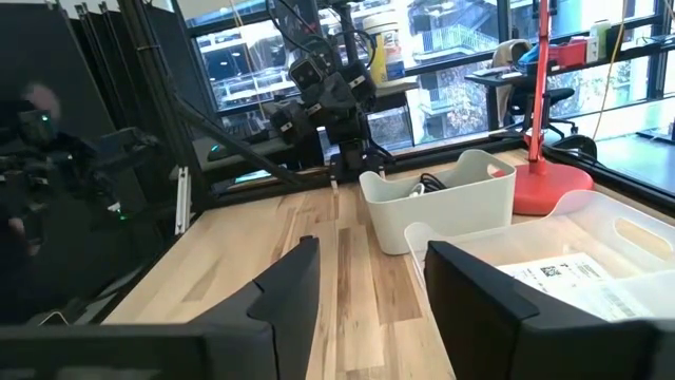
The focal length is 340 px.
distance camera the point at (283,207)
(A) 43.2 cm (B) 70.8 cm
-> B
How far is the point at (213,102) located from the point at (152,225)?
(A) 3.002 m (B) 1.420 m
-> A
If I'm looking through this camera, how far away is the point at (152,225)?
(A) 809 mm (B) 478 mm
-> A
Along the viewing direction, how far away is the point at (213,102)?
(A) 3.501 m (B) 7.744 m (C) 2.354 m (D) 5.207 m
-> A
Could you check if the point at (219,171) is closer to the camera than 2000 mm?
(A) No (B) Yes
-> B
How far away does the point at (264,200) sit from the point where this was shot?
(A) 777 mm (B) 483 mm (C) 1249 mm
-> A
